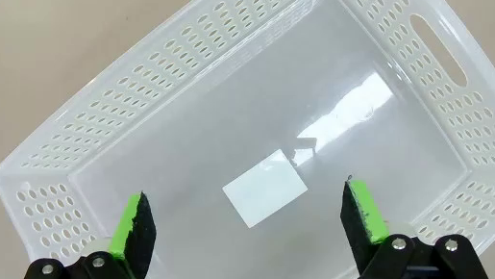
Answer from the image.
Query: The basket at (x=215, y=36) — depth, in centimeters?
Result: That's 22.7 centimeters.
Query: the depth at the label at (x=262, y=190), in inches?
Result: 9.3 inches from the camera.
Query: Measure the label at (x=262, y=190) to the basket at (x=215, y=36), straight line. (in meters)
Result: My estimate is 0.111 meters.
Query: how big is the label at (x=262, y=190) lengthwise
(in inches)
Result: Around 2.0 inches long.
